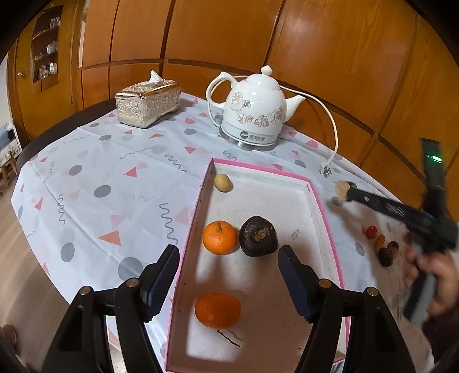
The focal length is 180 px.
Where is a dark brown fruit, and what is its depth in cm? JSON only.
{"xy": [257, 233], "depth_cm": 20.0}
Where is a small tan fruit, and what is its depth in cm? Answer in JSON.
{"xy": [222, 182], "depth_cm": 26.3}
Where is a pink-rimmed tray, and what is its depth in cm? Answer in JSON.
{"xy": [271, 334], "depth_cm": 14.0}
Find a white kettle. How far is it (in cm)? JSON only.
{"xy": [255, 108], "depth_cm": 32.4}
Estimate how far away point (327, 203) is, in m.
0.31
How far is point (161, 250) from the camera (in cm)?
18.8
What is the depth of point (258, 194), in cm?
28.4
